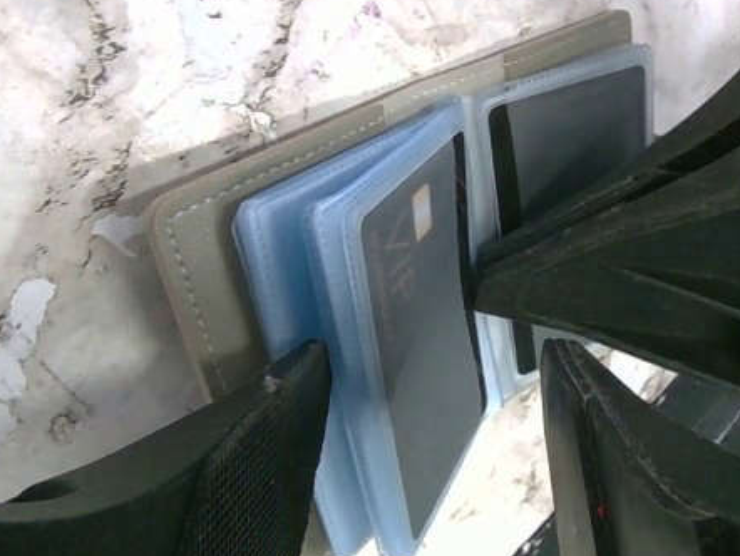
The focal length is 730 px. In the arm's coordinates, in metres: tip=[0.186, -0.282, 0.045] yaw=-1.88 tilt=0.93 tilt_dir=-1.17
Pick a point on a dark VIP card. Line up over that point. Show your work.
Dark VIP card: pixel (417, 223)
Going straight down, the gripper lands at: (387, 334)
Gap right in the image ≈ 0.014 m
Gap up in the image ≈ 0.021 m
Image right, in the arm's axes = (cos(yaw), sin(yaw)) = (cos(-1.88), sin(-1.88)) = (-0.304, -0.953)
Image up, in the arm's axes = (-sin(yaw), cos(yaw)) = (0.953, -0.304)
Move = gap right × image right + gap up × image up = 0.014 × (-0.304, -0.953) + 0.021 × (0.953, -0.304) = (0.016, -0.020) m
New position = tip + move = (0.186, -0.282) + (0.016, -0.020) = (0.202, -0.302) m
Length of the move = √(0.016² + (-0.020)²) = 0.026 m
Already lined up (within 0.02 m)? 0.026 ≥ 0.02, so no
